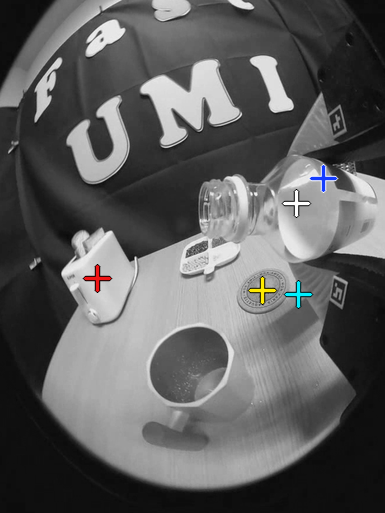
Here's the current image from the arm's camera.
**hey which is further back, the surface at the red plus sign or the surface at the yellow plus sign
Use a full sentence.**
Of the surface at the red plus sign and the surface at the yellow plus sign, the one sitting further away is the surface at the red plus sign.

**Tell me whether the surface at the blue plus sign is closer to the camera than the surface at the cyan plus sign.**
yes

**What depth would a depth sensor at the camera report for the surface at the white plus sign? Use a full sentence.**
The surface at the white plus sign lies at roughly 7.7 cm from the camera.

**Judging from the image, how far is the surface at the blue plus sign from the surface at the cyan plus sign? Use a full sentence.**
The vector from the surface at the blue plus sign to the surface at the cyan plus sign has a length of 19.9 cm.

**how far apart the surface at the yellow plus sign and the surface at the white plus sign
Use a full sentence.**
The direct distance between the surface at the yellow plus sign and the surface at the white plus sign works out to 20.6 cm.

